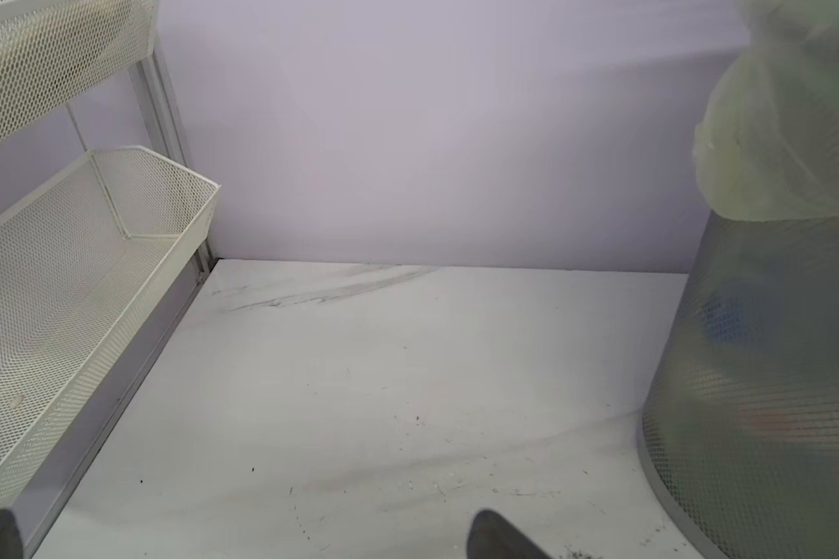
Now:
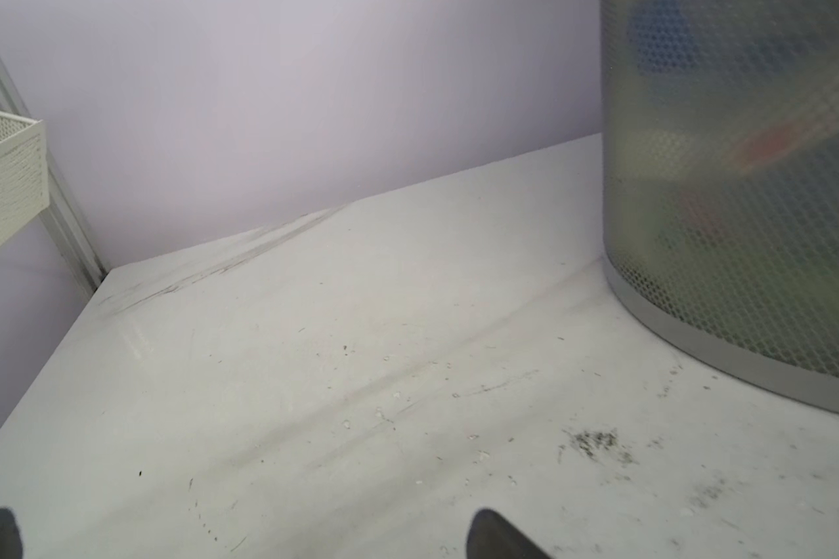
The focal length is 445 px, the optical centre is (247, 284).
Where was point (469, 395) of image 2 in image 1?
[505, 494]
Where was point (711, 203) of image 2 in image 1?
[717, 447]
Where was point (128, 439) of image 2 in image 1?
[242, 436]
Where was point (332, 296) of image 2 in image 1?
[412, 364]
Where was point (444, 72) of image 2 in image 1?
[558, 184]
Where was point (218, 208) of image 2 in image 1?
[323, 234]
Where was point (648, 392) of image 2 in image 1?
[634, 539]
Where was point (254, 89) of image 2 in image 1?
[382, 153]
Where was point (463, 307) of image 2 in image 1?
[518, 416]
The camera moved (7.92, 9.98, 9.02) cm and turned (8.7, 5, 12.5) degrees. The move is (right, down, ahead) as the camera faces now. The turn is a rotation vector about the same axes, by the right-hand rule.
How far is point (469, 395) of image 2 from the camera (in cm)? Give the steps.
In image 1: (505, 494)
Lens distortion: small, but non-square pixels can throw off triangulation
Depth ≈ 24.1 cm
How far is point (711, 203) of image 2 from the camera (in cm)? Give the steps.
In image 1: (717, 447)
Lens distortion: small, but non-square pixels can throw off triangulation
Depth ≈ 17.9 cm
